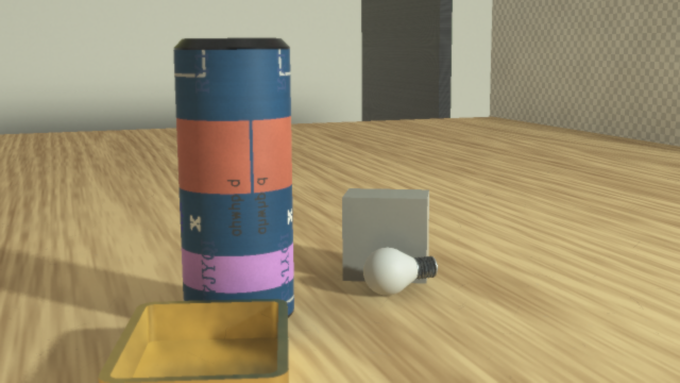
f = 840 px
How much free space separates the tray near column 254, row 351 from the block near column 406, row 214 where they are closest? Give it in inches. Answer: 4
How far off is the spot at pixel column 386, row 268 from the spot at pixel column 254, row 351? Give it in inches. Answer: 4
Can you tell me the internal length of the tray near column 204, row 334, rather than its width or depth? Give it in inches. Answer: 3
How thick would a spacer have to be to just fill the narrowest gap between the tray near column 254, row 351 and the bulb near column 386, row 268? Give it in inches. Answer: 3
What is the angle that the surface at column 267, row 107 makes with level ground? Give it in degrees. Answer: 90
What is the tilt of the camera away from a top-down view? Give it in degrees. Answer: 80
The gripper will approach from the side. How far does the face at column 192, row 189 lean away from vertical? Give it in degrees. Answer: 0
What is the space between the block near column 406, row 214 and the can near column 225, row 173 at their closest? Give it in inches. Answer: 2
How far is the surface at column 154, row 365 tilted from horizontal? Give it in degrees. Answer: 0
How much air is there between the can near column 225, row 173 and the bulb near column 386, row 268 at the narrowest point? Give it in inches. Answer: 2
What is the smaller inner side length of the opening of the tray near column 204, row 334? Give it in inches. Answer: 2
